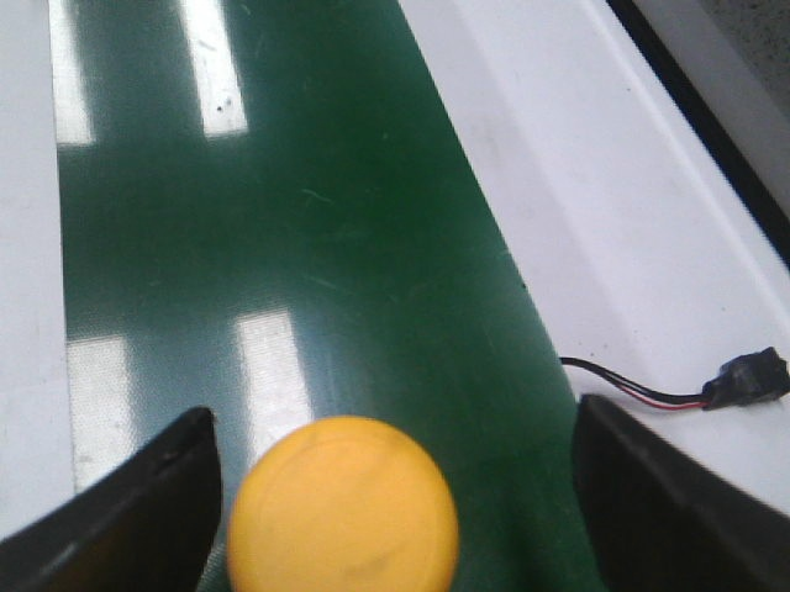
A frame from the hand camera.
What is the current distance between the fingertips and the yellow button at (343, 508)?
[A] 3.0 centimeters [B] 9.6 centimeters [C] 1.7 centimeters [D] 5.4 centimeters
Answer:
[C]
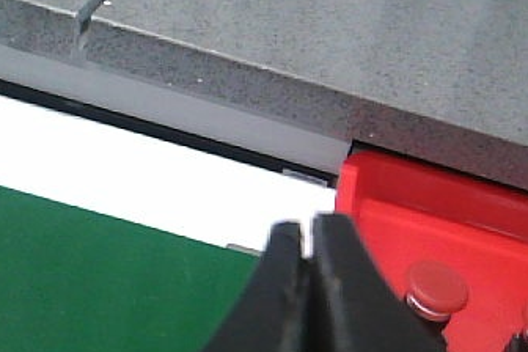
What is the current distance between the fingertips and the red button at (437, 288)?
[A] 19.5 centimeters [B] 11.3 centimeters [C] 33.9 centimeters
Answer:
[C]
